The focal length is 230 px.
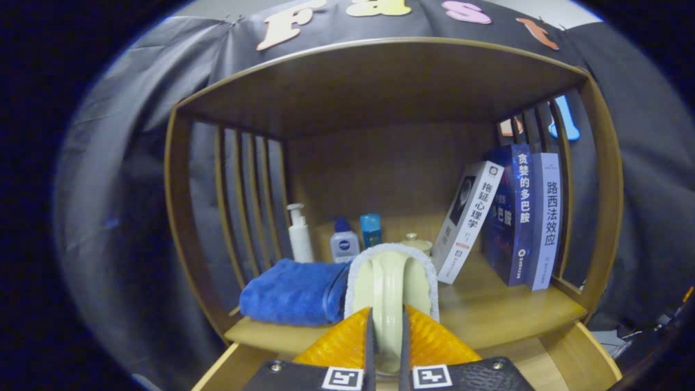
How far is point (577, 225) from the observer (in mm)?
458

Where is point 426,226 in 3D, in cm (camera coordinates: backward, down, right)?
(-51.1, 8.3, 18.8)

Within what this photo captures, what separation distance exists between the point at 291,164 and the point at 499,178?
0.47m

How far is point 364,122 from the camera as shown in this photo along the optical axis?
480 mm

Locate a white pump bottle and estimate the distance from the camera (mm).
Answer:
[299, 233], 484 mm

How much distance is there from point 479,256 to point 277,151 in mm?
570

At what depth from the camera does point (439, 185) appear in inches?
19.75

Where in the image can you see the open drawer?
(563, 365)

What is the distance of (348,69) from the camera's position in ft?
0.77

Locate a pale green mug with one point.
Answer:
(390, 289)

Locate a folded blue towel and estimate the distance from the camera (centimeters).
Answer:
[287,298], 27.8 centimeters

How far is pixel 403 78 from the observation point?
266mm

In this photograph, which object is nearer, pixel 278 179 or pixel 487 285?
pixel 487 285

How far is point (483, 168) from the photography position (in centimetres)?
32.7

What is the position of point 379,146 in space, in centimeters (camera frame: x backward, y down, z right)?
(-52.7, -13.5, 7.3)

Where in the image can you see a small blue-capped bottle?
(344, 240)

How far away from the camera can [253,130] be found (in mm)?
426

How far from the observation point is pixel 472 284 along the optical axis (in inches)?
12.76

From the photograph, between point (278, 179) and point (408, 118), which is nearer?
point (408, 118)

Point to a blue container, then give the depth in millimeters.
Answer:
[370,229], 444 millimeters

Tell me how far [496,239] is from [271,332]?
436 mm

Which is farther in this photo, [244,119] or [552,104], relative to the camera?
[244,119]

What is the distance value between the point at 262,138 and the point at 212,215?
0.34 meters
